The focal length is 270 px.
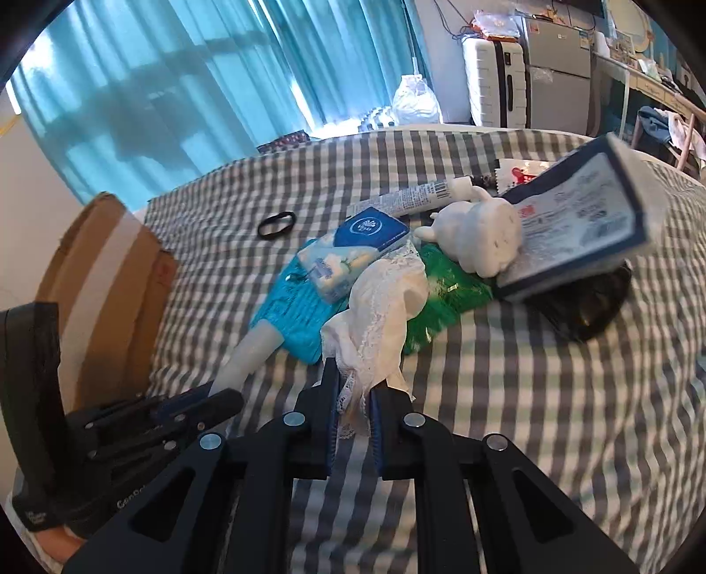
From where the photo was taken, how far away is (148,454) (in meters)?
0.083

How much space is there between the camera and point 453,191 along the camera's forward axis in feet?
0.605

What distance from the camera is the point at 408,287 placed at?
12.5 cm

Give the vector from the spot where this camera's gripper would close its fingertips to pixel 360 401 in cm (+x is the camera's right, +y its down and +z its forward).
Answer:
(0.1, 0.5, -2.9)

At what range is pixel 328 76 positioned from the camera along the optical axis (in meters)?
1.390

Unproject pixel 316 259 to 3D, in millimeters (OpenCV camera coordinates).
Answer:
(-26, -24, 184)

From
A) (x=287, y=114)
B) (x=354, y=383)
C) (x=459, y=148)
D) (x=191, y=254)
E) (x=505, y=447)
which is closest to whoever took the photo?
(x=505, y=447)

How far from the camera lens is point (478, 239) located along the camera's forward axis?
0.139 meters

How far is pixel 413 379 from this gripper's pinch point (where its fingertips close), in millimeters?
44

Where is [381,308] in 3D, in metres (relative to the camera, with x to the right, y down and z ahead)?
(0.012, 0.006, 0.118)

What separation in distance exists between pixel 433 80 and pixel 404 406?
1857 millimetres

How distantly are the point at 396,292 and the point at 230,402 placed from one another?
0.124 meters

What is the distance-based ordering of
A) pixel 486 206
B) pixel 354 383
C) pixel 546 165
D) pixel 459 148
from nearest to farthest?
pixel 354 383 < pixel 486 206 < pixel 546 165 < pixel 459 148

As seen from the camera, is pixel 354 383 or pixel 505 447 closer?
pixel 505 447

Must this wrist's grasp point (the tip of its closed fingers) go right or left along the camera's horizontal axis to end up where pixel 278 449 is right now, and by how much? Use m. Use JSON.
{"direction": "left", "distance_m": 0.022}

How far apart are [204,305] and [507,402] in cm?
26.4

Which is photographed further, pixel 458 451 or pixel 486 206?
pixel 486 206

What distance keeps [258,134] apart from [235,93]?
0.307 meters

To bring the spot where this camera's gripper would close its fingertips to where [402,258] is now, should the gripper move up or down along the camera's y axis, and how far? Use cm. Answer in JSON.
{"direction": "up", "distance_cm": 5.5}

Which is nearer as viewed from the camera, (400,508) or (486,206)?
(400,508)

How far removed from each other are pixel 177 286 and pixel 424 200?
0.285m

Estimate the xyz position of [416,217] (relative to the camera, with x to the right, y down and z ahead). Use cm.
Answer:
(5.0, -6.2, 20.8)

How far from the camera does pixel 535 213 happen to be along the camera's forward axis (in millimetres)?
137

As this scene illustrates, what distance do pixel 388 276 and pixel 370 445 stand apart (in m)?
0.097

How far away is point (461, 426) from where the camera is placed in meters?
0.128

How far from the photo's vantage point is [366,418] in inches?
3.96

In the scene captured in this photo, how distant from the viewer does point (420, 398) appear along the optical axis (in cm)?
14.6
